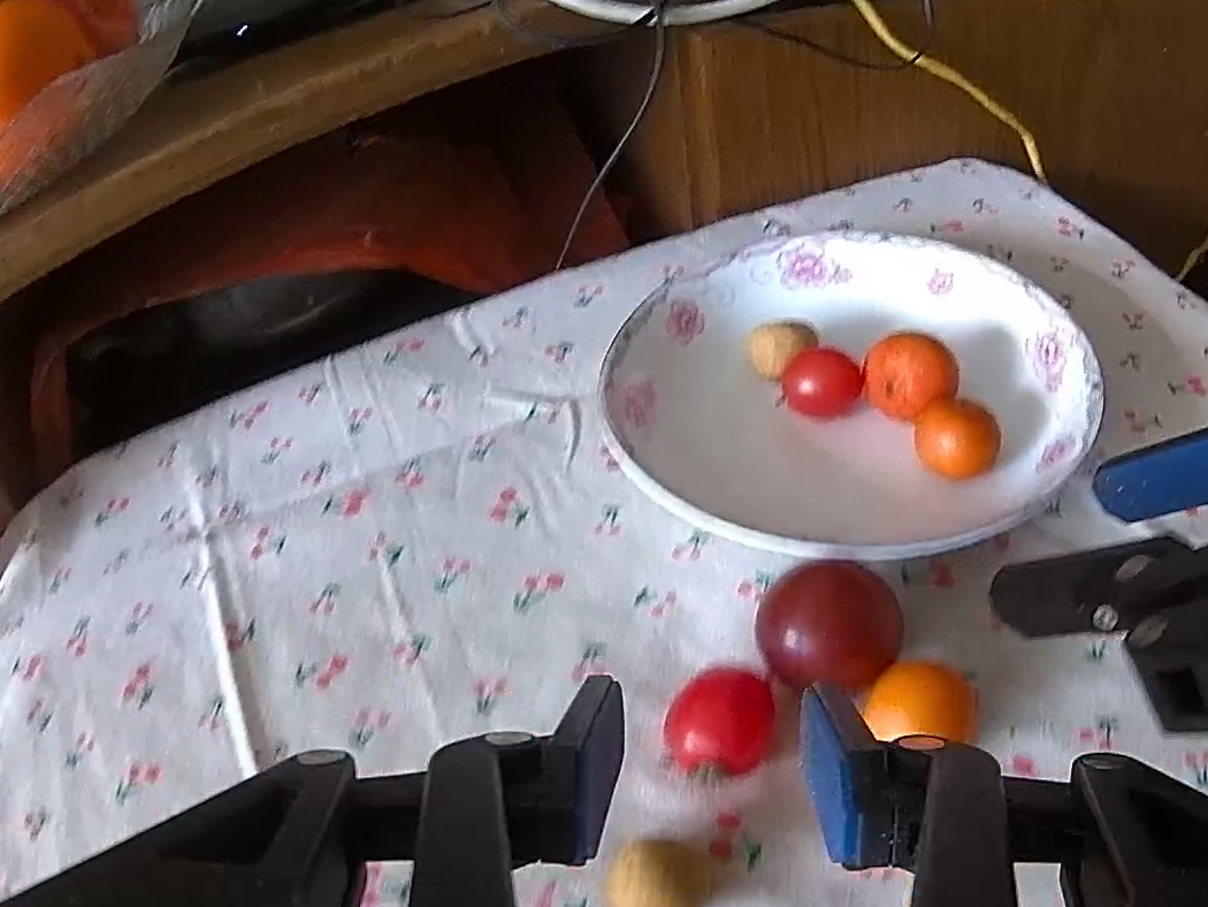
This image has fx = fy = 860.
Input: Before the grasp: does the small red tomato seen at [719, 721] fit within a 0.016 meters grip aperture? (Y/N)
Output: N
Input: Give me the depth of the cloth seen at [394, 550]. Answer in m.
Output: 0.30 meters
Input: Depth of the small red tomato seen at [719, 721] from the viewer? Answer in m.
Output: 0.22 meters
